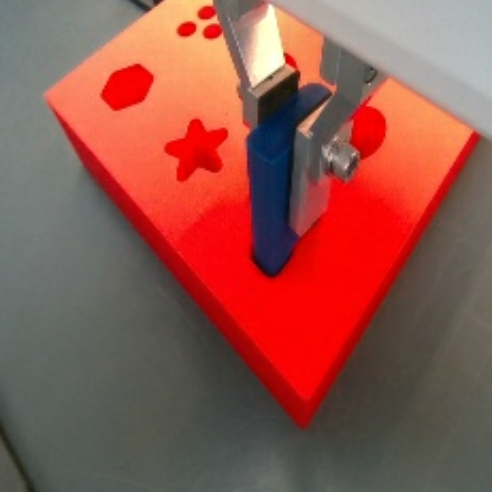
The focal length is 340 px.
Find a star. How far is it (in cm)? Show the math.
Location: (197, 150)
Opposite edges: (170, 155), (222, 141)
Size in the image = √((222 - 170)² + (155 - 141)²) = 54 px
Real size ≈ 3.1 cm
Depth = focal length · real size / size in the image = 340 · 3.1 / 54 = 19.5 cm
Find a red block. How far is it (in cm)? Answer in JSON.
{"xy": [184, 192], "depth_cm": 18.4}
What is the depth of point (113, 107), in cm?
21.9
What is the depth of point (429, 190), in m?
0.176
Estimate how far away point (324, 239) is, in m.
0.167
